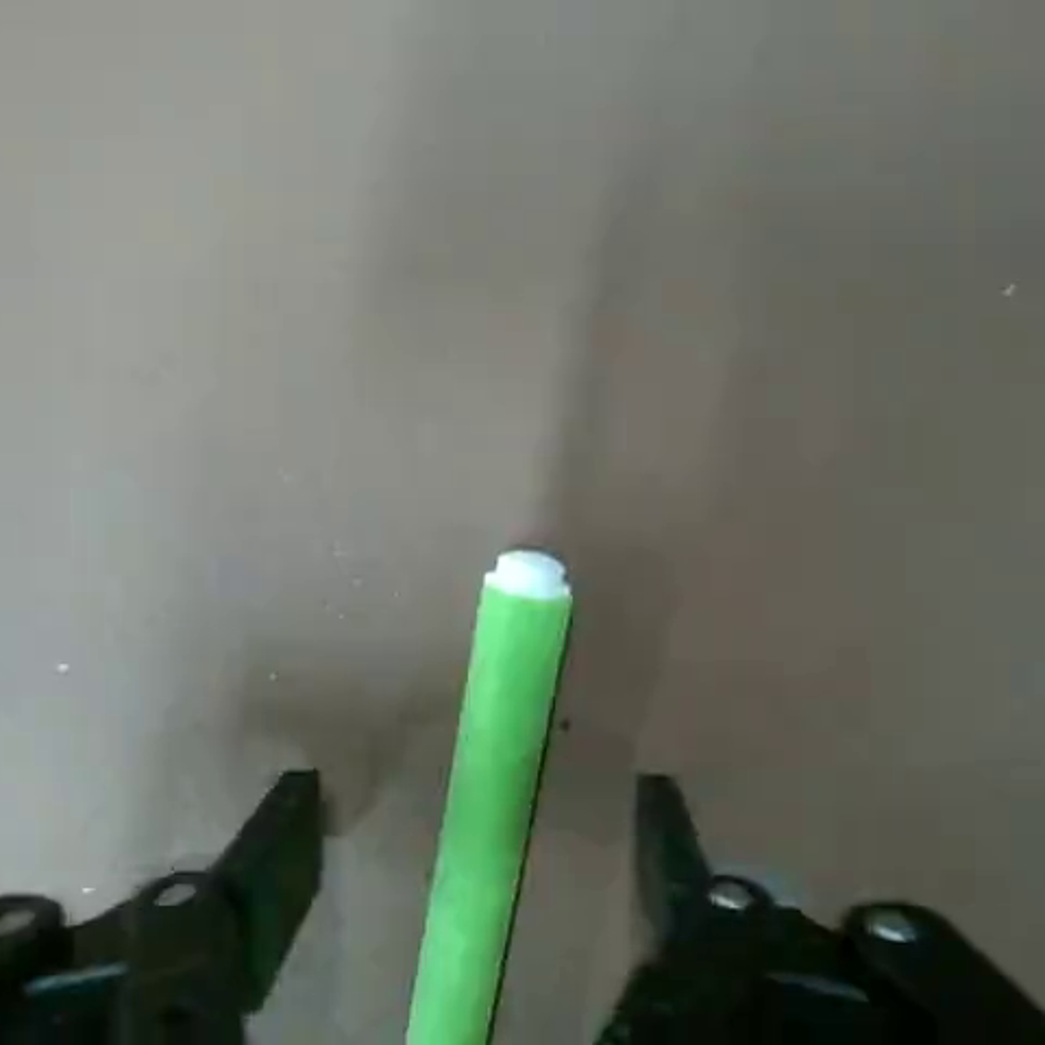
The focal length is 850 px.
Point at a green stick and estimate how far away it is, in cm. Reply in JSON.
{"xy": [501, 763], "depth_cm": 14.0}
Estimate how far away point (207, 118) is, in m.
0.138
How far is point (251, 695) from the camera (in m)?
0.149
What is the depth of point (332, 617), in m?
0.147
